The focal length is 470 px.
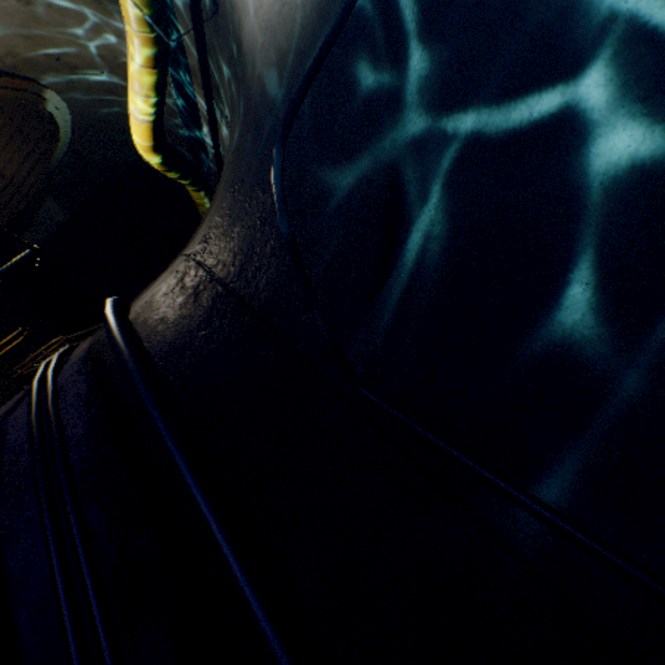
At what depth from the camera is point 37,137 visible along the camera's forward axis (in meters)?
7.69

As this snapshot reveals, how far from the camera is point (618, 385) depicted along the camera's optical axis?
1.24 m

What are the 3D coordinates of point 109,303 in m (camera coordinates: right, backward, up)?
(-1.51, -3.20, 0.22)

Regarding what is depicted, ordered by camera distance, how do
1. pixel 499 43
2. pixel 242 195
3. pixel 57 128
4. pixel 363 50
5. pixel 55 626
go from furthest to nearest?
pixel 57 128
pixel 242 195
pixel 363 50
pixel 55 626
pixel 499 43

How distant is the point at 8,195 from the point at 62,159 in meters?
1.46

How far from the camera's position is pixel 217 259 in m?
2.76

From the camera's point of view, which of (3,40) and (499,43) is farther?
(3,40)

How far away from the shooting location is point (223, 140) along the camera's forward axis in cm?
629

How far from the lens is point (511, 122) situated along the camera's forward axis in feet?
5.10

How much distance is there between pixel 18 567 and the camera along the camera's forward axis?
2.05 metres

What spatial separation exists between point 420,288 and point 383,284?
0.18 m

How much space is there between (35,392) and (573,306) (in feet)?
9.19

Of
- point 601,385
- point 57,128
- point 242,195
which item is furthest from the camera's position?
point 57,128

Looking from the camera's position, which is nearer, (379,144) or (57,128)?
(379,144)

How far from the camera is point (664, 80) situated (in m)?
1.18

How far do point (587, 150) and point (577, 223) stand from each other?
0.74 ft

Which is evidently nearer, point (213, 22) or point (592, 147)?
point (592, 147)

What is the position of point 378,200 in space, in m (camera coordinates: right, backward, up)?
(0.20, -2.02, 0.59)

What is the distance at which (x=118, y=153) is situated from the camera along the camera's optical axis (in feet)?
30.5

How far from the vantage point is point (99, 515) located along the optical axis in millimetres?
2049

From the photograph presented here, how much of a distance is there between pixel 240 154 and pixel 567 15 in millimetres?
2338

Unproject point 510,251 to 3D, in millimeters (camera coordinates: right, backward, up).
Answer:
(593, -1537, 278)

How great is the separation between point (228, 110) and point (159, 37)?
0.96 m
